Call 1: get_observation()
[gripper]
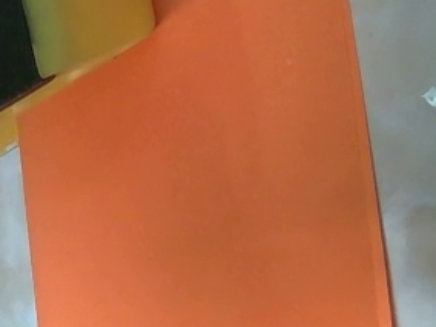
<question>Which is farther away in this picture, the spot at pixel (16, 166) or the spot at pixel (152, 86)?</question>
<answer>The spot at pixel (16, 166).</answer>
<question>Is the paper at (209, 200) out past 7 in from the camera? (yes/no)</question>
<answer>No.</answer>
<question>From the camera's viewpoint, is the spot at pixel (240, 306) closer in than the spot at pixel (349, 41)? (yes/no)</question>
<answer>No.</answer>
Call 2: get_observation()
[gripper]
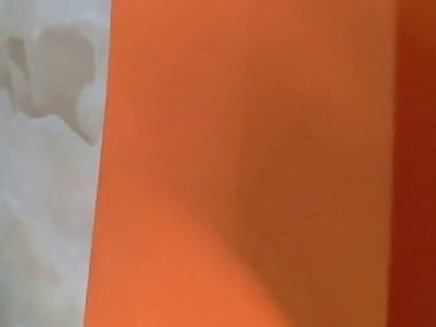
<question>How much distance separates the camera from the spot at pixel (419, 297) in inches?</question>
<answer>3.8 in.</answer>
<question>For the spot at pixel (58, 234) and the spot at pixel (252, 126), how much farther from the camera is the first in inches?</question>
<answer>3.2 in.</answer>
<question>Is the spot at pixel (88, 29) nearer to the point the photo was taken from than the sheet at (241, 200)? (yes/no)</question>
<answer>No.</answer>
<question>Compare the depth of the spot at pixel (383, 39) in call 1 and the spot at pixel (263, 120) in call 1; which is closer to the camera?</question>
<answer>The spot at pixel (383, 39) in call 1.</answer>
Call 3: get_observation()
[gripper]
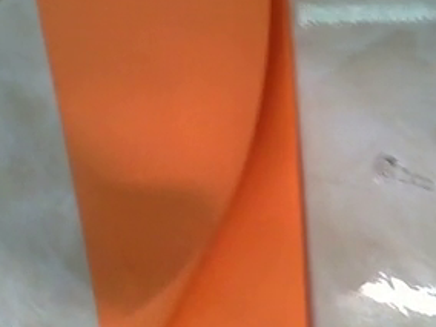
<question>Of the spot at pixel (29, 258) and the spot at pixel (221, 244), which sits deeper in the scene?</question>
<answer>The spot at pixel (29, 258).</answer>
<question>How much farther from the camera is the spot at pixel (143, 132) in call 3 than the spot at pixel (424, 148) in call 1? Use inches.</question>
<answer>3.3 in.</answer>
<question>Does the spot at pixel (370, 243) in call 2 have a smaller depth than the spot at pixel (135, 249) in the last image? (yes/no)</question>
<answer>Yes.</answer>
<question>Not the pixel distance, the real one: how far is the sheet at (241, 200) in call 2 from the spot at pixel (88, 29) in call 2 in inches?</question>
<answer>3.3 in.</answer>
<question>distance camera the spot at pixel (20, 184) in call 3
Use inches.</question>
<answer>9.6 in.</answer>
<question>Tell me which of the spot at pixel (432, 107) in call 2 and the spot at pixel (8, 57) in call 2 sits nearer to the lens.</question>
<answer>The spot at pixel (432, 107) in call 2.</answer>
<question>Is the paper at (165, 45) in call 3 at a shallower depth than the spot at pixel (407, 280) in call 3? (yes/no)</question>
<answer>No.</answer>
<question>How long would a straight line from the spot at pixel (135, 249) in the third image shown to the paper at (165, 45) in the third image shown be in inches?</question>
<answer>2.8 in.</answer>
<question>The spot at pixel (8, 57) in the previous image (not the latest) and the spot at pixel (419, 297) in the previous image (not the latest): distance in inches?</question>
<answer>5.0 in.</answer>
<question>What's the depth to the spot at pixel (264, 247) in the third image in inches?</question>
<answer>6.6 in.</answer>
